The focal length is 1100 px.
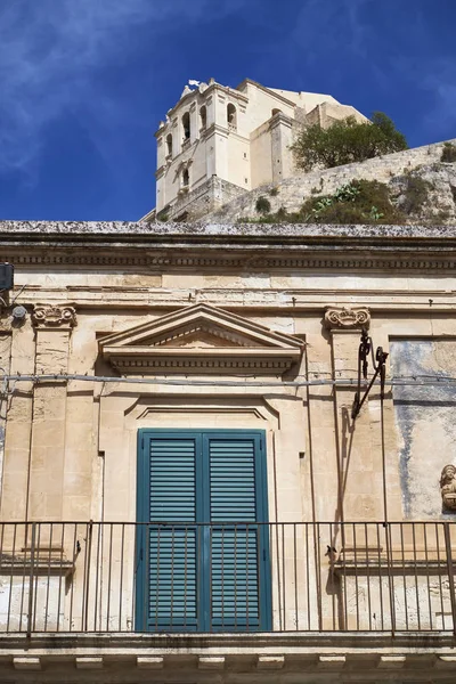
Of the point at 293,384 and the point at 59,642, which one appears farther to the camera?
the point at 293,384

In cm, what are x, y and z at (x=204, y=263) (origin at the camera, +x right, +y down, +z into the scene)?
(-27, -91, 1277)

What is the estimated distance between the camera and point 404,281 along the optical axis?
42.1ft

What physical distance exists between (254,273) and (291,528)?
306 cm

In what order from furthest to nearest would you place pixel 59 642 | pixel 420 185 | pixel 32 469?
pixel 420 185 → pixel 32 469 → pixel 59 642

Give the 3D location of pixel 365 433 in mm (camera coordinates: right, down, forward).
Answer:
(1495, 998, 11930)

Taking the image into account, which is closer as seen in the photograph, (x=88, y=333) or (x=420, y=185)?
(x=88, y=333)

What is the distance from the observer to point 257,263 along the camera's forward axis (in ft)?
41.9

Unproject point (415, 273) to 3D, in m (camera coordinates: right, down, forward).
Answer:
(2.20, -0.81, 12.87)

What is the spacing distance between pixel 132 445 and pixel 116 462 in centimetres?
26

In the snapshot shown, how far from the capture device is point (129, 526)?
1144cm

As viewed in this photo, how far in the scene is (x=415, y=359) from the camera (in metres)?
12.5

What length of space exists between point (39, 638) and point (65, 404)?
2.88m

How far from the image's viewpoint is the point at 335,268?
12.8m

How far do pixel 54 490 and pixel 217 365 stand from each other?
228cm

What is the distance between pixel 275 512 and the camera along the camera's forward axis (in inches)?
458

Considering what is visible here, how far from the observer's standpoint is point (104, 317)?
12477 millimetres

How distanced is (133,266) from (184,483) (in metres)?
2.68

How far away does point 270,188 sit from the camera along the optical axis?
57.9 metres

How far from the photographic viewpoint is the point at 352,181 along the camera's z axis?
56000mm

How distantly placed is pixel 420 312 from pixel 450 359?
0.65 metres

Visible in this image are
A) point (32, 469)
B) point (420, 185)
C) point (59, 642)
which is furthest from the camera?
point (420, 185)
